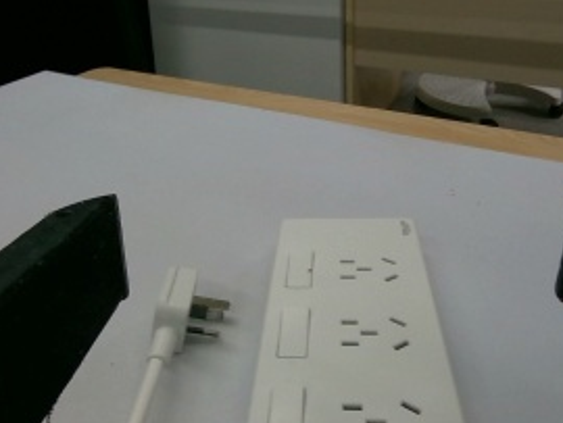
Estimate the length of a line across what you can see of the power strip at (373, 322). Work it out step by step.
Real size ≈ 8.3 cm
Endpoints: (265, 322), (438, 322)
Size in pixels = 438 − 265 = 173 px
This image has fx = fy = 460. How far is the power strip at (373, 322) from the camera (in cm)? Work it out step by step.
Distance from the camera = focal length × real size / size in pixels = 460 × 8.3 / 173 = 22.1 cm
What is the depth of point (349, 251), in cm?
26.4
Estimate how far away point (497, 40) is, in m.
1.371
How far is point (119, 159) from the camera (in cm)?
43.2
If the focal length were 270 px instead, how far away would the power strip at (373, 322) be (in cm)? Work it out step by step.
Distance from the camera = focal length × real size / size in pixels = 270 × 8.3 / 173 = 13.0 cm
